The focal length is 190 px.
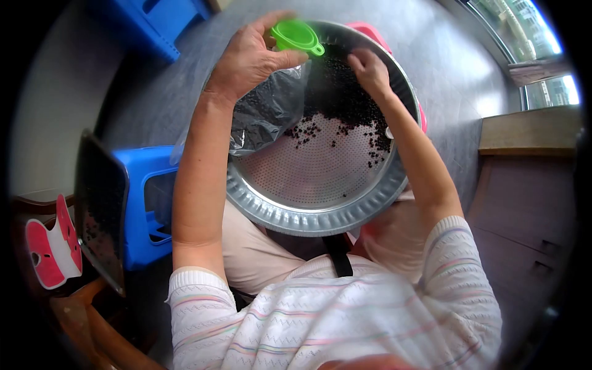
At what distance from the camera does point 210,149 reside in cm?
18.7

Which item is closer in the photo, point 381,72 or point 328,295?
point 328,295

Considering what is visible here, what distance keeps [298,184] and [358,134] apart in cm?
18.0

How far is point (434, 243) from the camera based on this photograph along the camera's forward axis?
184mm

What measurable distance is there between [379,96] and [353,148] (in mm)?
156

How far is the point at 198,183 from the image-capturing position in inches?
7.48

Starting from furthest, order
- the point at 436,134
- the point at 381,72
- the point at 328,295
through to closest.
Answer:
1. the point at 436,134
2. the point at 381,72
3. the point at 328,295

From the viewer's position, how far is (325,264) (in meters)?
0.366

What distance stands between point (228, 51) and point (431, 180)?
306mm

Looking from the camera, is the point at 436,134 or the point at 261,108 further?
the point at 436,134

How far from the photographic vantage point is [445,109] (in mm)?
725

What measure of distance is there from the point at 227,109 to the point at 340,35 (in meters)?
0.376

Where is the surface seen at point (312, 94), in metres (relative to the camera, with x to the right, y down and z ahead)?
(0.029, -0.189, 0.396)

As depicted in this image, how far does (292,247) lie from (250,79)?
0.744 m

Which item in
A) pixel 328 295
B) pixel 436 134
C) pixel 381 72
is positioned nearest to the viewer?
pixel 328 295

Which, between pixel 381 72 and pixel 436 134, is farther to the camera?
pixel 436 134

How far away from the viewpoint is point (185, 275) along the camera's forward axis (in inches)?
6.42

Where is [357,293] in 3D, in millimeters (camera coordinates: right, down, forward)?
(76, 150, 207)

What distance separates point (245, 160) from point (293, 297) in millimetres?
307

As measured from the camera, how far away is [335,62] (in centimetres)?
38.7

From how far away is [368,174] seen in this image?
429 mm

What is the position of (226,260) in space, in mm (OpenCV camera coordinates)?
(-128, 143, 293)

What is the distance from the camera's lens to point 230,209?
0.329 metres
